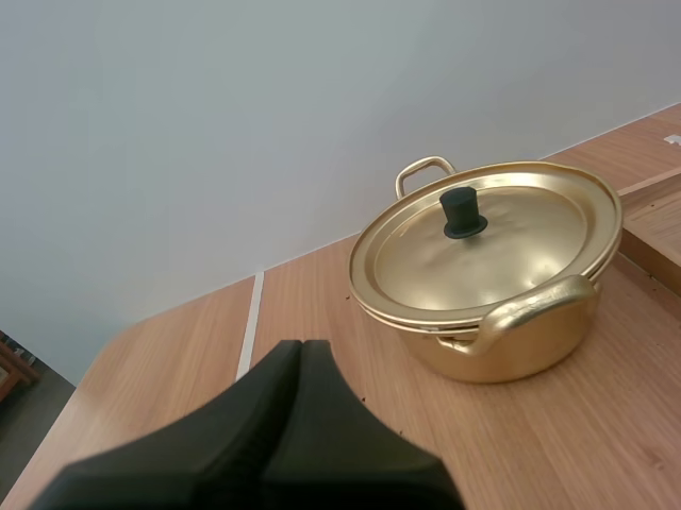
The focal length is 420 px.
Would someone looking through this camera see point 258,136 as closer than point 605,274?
No

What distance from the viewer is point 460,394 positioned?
0.834ft

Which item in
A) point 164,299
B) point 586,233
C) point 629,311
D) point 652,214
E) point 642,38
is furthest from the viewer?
point 164,299

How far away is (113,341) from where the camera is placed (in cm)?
50.2

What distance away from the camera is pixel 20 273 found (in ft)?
1.525

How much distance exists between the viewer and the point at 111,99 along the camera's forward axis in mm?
383

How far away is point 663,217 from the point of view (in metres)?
0.296

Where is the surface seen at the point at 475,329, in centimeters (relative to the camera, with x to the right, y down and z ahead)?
(6.2, 3.7, 20.1)

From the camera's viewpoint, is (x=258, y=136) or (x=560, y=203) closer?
(x=560, y=203)

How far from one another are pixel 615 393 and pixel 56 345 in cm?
59.8

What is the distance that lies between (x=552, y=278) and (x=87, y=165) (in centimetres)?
43.0

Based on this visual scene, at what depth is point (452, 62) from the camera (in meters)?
0.396

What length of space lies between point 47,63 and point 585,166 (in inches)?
20.14

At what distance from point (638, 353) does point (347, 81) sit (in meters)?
0.322

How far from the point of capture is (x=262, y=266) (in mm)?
494

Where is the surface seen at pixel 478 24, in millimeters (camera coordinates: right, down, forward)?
(121, -213, 381)

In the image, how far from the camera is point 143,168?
0.419 meters

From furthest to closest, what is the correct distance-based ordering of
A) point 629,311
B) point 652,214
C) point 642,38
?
point 642,38
point 652,214
point 629,311

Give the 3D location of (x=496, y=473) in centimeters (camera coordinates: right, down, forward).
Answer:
(7.5, 11.1, 20.8)

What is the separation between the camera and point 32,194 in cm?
42.1

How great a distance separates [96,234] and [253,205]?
0.578ft

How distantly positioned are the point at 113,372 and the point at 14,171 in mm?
227

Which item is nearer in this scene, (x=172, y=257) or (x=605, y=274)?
(x=605, y=274)
